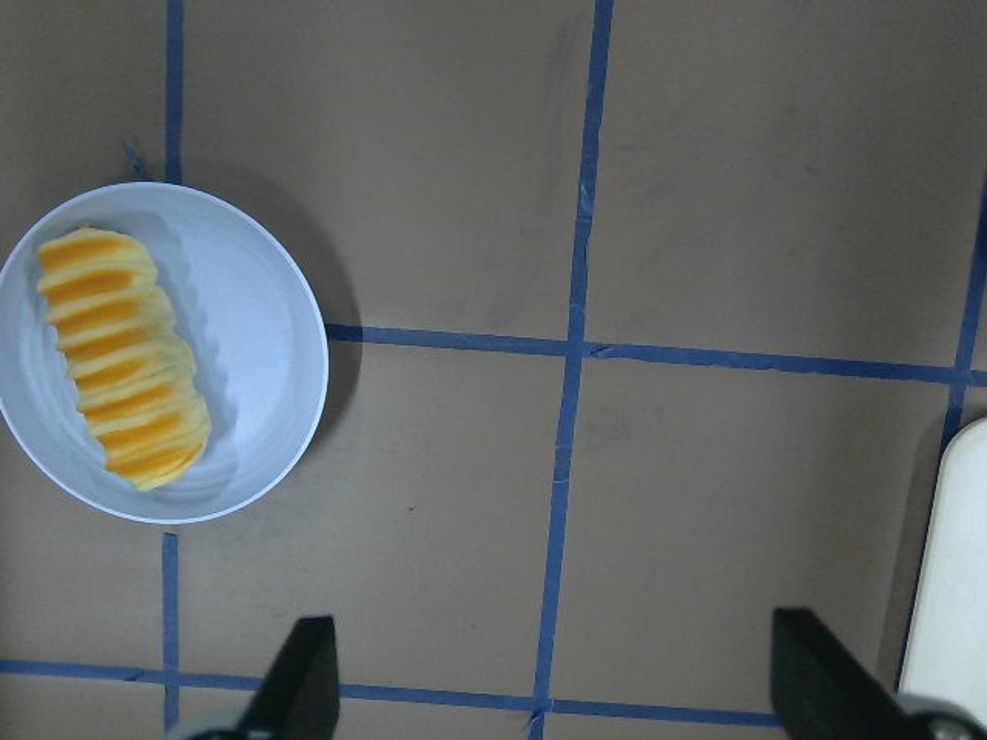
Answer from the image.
tool tip to the bread, in tool frame
(Unit: mm) Roughly is fine. Don't use digits.
Answer: Left two hundred seventeen millimetres, then up thirty-one millimetres, then forward two hundred forty-five millimetres.
